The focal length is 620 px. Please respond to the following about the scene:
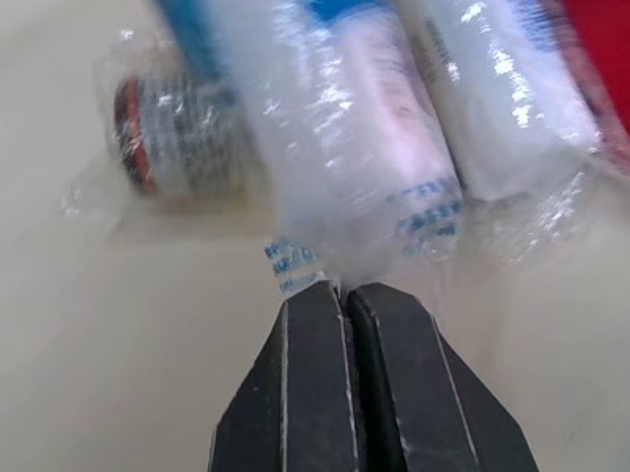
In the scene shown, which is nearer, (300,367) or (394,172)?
(300,367)

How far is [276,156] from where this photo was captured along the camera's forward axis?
9.8cm

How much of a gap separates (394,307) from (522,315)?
0.131 feet

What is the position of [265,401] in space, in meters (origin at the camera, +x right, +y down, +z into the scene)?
(-0.005, 0.018, 0.065)

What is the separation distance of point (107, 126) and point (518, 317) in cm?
8.9

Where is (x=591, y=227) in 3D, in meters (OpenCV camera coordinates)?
(0.053, -0.001, 0.121)

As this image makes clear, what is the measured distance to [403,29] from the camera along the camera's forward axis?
115mm

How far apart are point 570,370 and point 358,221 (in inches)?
1.96

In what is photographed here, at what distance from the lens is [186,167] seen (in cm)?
11.0

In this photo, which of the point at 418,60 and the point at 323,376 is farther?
the point at 418,60

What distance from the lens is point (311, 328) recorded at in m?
0.080

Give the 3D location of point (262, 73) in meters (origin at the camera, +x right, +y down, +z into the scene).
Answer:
(-0.008, -0.026, 0.099)

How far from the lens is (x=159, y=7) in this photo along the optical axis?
0.348ft

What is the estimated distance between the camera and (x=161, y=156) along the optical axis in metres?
0.109

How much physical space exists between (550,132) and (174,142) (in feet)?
0.215

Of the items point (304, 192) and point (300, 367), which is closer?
point (300, 367)

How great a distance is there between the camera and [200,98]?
10.7 cm

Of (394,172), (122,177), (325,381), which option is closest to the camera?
(325,381)

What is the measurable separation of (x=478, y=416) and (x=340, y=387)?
14 mm

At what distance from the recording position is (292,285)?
0.099 metres

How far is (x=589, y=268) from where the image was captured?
118 millimetres

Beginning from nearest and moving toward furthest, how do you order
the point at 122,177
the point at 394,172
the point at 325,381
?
the point at 325,381 → the point at 394,172 → the point at 122,177

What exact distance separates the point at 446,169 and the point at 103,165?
0.071 m
